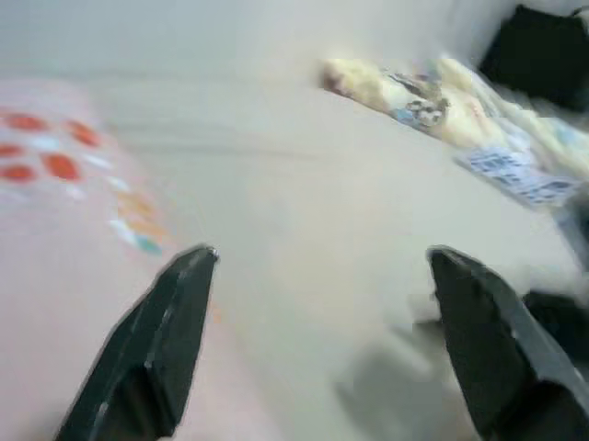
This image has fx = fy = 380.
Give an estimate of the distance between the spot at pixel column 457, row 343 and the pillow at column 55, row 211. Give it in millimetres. 226 millimetres
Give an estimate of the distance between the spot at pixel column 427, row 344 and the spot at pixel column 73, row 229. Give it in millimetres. 292 millimetres
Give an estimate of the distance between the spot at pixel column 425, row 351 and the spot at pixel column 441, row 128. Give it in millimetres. 705 millimetres
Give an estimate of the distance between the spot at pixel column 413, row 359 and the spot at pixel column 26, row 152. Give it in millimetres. 339 millimetres
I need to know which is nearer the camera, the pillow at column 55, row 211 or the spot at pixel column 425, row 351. the pillow at column 55, row 211
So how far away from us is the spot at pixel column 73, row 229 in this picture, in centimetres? 21.2 centimetres
